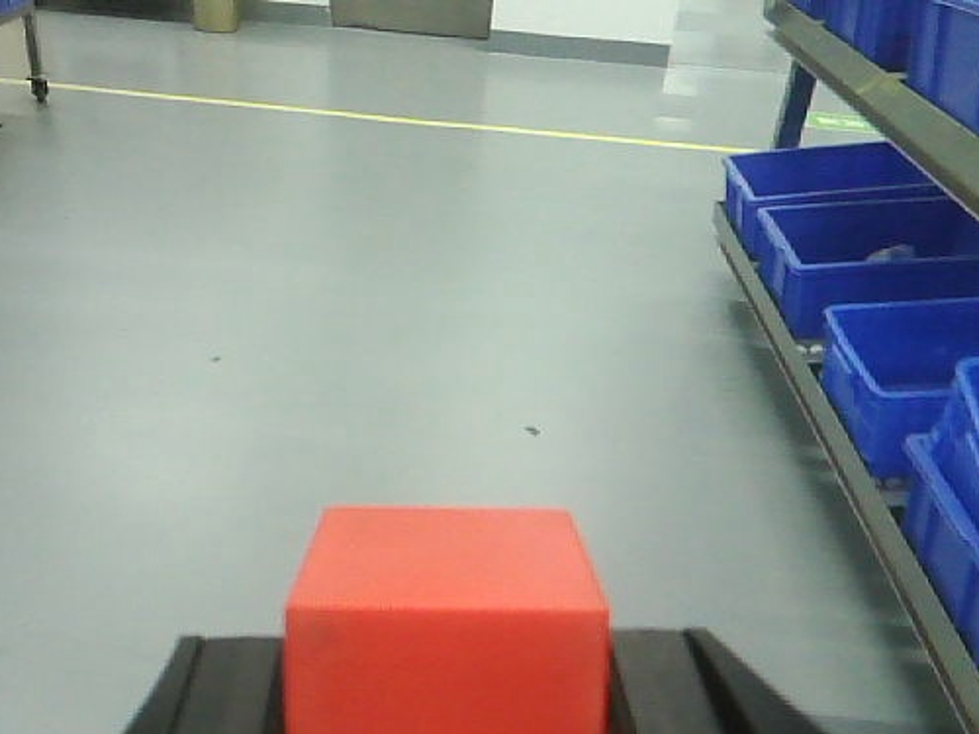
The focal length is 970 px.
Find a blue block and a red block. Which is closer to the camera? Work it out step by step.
Blue block: pixel (895, 353), depth ≈ 171.9 cm
Red block: pixel (447, 644), depth ≈ 10.4 cm
Compare the depths: 10.4 < 171.9
Closer to the camera: red block
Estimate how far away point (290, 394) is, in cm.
202.4
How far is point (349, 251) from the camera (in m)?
2.658
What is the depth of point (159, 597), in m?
1.501
